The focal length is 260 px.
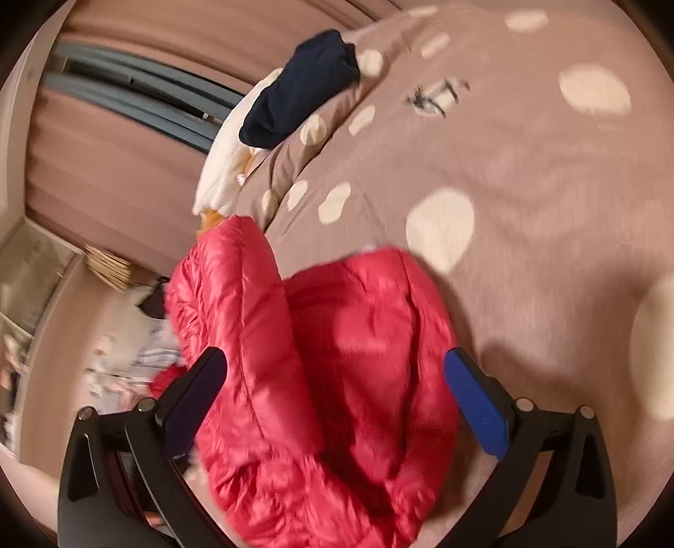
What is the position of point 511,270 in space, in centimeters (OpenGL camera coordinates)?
(10.5, 0.4, -13.1)

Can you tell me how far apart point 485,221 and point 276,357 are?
16.2 centimetres

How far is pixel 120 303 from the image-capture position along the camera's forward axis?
147.1 cm

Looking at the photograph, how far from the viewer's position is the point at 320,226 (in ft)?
1.19

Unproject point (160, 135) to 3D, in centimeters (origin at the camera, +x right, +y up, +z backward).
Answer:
(-96.8, 76.9, -101.7)

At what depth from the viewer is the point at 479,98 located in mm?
184

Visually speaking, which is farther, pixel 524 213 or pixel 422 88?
pixel 422 88

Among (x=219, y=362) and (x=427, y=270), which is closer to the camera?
(x=219, y=362)

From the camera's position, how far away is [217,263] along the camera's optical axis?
0.16 metres

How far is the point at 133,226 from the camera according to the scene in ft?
4.38

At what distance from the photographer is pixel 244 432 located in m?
0.13

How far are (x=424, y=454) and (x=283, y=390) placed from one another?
88 mm

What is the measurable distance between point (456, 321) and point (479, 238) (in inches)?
2.30

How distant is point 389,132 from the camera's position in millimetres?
299

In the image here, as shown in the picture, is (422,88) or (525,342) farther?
(422,88)

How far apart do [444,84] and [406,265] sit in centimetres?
24.8

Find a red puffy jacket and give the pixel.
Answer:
(358, 337)

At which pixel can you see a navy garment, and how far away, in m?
[303,89], 0.430 m

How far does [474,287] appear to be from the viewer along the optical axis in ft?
0.49

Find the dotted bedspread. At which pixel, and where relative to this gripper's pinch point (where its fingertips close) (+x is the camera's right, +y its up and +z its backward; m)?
(527, 190), offset (0.126, 0.095, -0.004)
